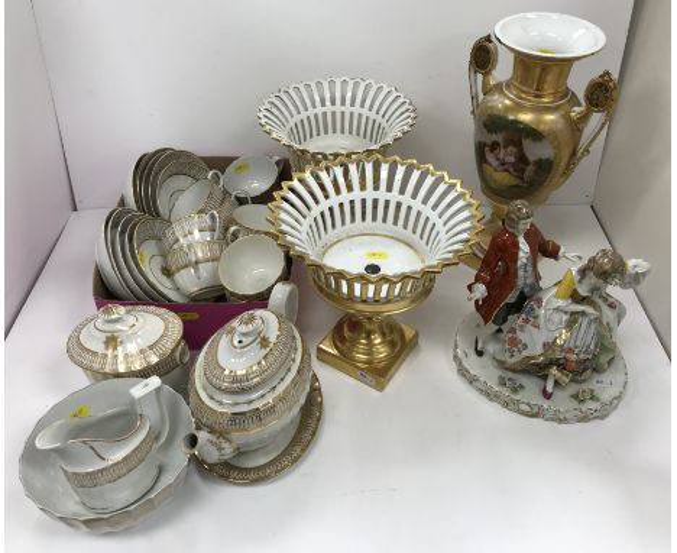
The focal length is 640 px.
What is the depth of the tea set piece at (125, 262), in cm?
96.1
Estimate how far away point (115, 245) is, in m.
0.962
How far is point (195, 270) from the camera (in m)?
0.996
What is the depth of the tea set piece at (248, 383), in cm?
75.2
